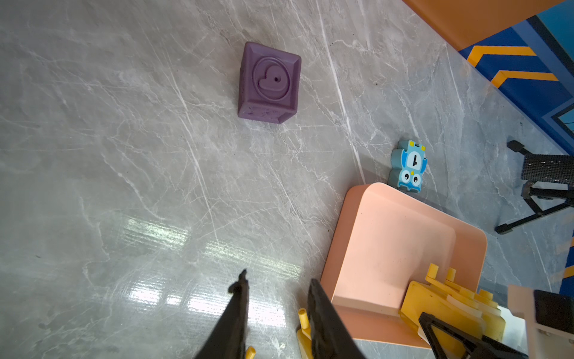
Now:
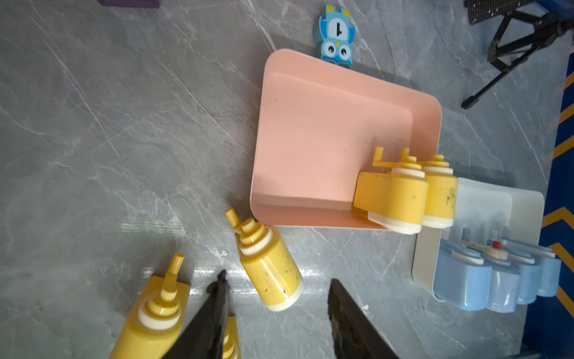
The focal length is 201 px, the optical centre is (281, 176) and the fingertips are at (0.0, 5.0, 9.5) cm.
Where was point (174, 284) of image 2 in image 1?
out of view
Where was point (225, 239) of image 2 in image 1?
[286, 332]
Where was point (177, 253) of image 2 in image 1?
[248, 344]
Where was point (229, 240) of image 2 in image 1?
[289, 332]
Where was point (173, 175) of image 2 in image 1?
[257, 267]
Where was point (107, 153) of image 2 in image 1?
[210, 241]
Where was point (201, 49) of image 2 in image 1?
[304, 160]
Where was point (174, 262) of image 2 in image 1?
[247, 357]
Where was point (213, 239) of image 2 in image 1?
[276, 330]
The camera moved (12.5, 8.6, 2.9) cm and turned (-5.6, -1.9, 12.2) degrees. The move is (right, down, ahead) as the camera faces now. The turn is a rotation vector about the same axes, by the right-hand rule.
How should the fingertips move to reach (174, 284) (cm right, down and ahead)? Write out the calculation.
Same point in image 1: out of view, so can't triangulate
Depth by eye ≈ 21.1 cm
Right of the camera ≈ -11.2 cm
Down from the camera ≈ 10.6 cm
From the fingertips = (right, down, depth) − fingertips = (-11.2, 10.6, 21.1) − (0.0, 5.0, 9.5) = (-11.2, 5.6, 11.6) cm
Would closing now pinch that exact spot? no
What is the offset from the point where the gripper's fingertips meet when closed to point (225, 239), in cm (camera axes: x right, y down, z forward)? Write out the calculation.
Same point in image 1: (286, 332)
Lens distortion: small
Without the rotation = (286, 332) rotated by (5.6, 1.9, -12.2) degrees = (321, 298)
Disparity in x = 321 − 225 = 96 px
Pixels from centre = 321 − 281 = 40 px
Depth = (focal length × move right − pixels from centre × move ahead) / disparity = (201 × 12.5 − 40 × 2.9) / 96 = (2512.5 − 116) / 96 = 2396.5 / 96 = 25.0 cm
Right of the camera ≈ -6.9 cm
Down from the camera ≈ 7.3 cm
From the fingertips = (right, down, depth) − fingertips = (-6.9, 7.3, 25.0) − (0.0, 5.0, 9.5) = (-6.9, 2.3, 15.5) cm
Would closing now pinch that exact spot? no
